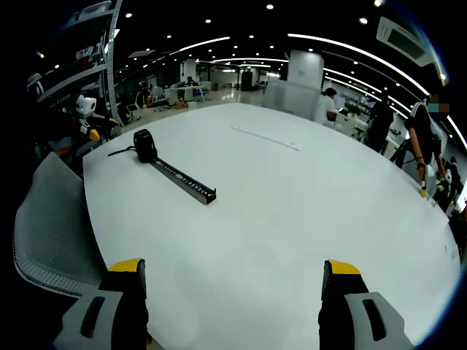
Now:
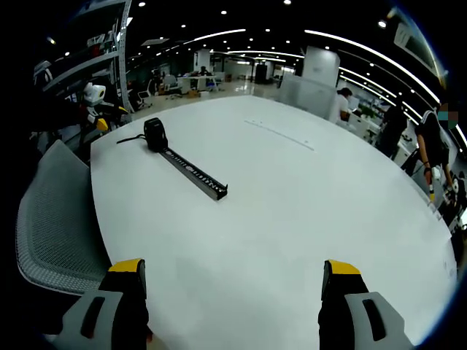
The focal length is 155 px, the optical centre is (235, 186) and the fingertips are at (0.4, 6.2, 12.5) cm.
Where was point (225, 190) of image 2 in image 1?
[213, 194]
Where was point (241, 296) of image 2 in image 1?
[237, 297]
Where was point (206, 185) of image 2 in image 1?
[195, 191]
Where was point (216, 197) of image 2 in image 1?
[205, 201]
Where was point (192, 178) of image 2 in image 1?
[182, 185]
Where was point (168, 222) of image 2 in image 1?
[161, 228]
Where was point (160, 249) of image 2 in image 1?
[155, 255]
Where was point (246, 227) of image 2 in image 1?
[238, 229]
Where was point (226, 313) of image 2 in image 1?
[224, 316]
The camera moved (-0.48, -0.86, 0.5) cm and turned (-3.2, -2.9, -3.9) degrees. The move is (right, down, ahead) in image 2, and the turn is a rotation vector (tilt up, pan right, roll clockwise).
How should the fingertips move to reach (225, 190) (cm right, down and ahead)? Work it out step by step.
In image 1: (213, 194)
Lens distortion: small
Without the rotation = (213, 194) rotated by (3.2, 2.9, 3.9) degrees = (221, 184)
Disparity in y = 184 - 190 = -6 px, too small to triangulate
Depth by eye ~ 27.0 cm
Right of the camera = (x - centre x) * depth / focal length = (225 - 235) * 27.0 / 155 = -1.7 cm
Down from the camera = (y - centre y) * depth / focal length = (190 - 186) * 27.0 / 155 = 0.7 cm
From the fingertips = (right, down, depth) - fingertips = (-1.7, 0.7, 27.0) - (0.4, 6.2, 12.5) = (-2.1, -5.5, 14.5) cm
Between the fingers? no
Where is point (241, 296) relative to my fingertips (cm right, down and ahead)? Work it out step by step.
In image 1: (237, 297)
Lens distortion: noticeable, but triangulation still works here
Without the rotation = (237, 297) rotated by (3.2, 2.9, 3.9) degrees = (238, 285)
Disparity in y = 285 - 296 = -11 px
Pixels from centre = 285 - 186 = 99 px
Depth = (focal length * move down - pixels from centre * move ahead) / disparity = (155 * (-0.86) - 99 * 0.5) / (-11) = (-133.3 - 49.5) / (-11) = -182.8 / (-11) = 16.6 cm
Right of the camera ~ 0.8 cm
Down from the camera ~ 14.5 cm
From the fingertips = (right, down, depth) - fingertips = (0.8, 14.5, 16.6) - (0.4, 6.2, 12.5) = (0.4, 8.3, 4.1) cm
Between the fingers? no
